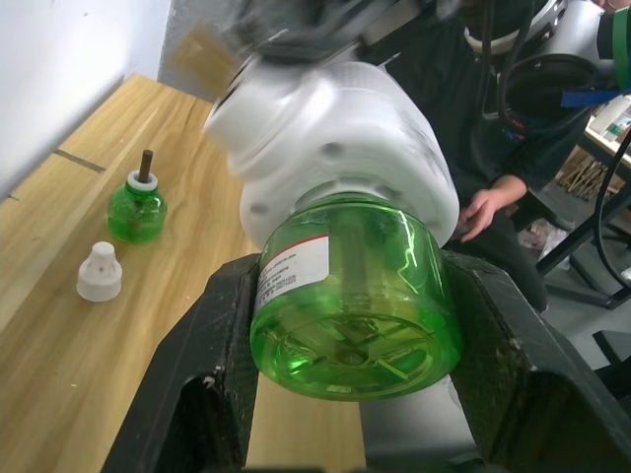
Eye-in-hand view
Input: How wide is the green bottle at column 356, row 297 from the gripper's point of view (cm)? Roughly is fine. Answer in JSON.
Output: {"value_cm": 4}
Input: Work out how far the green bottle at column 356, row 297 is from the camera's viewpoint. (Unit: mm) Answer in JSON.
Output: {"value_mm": 64}
